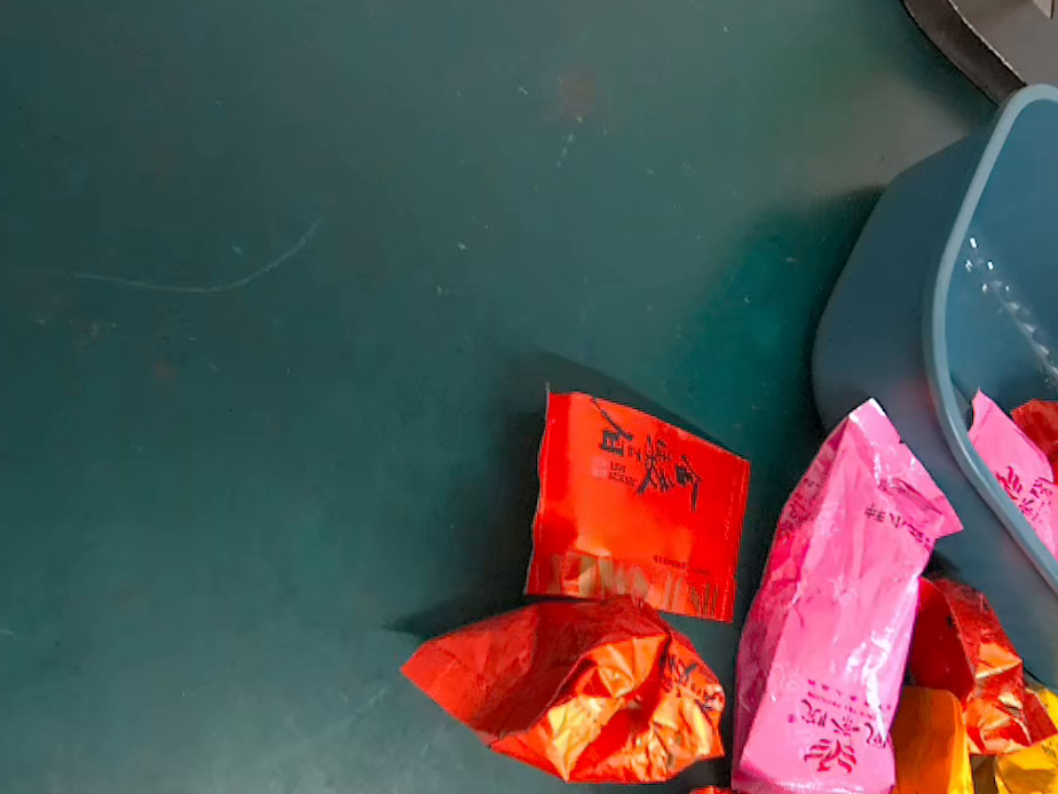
### Horizontally in the photo, is the path from the orange tea bag at pixel 584,688 to the pink bag at pixel 866,516 to the right or to the left?
right

### To get the red packet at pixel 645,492 over to the pink bag at pixel 866,516, would it have to go right or left in the image?
right

### Up or down: where is the orange tea bag at pixel 584,688 in the image relative to the pink bag at pixel 866,516?
down

### Relative to the photo, should the red packet be pushed down or up so it arrives at the orange tea bag at pixel 584,688?
down

